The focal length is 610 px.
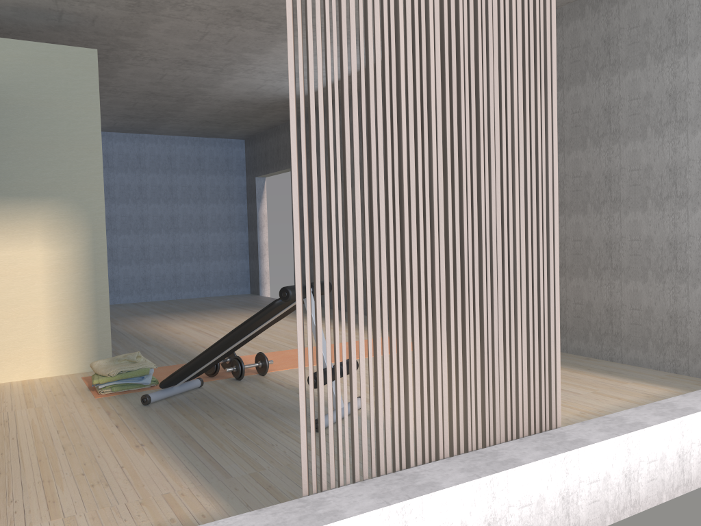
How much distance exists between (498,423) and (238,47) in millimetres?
4556

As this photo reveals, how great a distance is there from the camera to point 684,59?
3.99 meters

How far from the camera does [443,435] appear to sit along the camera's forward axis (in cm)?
206

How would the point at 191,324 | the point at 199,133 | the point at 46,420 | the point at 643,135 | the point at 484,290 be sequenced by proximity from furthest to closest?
the point at 199,133
the point at 191,324
the point at 643,135
the point at 46,420
the point at 484,290

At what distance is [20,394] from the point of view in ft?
13.4

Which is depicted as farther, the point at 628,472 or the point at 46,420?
the point at 46,420

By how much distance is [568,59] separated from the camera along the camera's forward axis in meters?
4.78

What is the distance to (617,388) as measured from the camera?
3.81 m

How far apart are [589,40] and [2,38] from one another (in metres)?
4.35

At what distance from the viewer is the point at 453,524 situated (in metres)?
1.80

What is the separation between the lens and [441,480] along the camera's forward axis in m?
1.84

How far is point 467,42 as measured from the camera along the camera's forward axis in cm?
210

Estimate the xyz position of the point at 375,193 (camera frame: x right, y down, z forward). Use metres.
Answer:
(0.08, -0.21, 1.88)

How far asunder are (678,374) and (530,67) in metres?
2.89

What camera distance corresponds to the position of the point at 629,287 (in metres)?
4.42

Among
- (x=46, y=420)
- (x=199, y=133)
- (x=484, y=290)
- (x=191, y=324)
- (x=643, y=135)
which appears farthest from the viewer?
(x=199, y=133)

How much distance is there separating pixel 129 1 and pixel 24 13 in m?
0.88

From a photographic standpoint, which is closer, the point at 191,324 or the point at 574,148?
the point at 574,148

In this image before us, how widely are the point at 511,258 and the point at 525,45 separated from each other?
2.52 ft

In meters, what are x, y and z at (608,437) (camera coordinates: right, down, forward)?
(0.93, 0.62, 2.18)

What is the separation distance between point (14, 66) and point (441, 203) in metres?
3.89

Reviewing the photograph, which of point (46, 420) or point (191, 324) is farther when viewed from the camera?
point (191, 324)

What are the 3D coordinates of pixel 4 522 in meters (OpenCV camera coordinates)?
(-1.27, 0.95, 2.22)
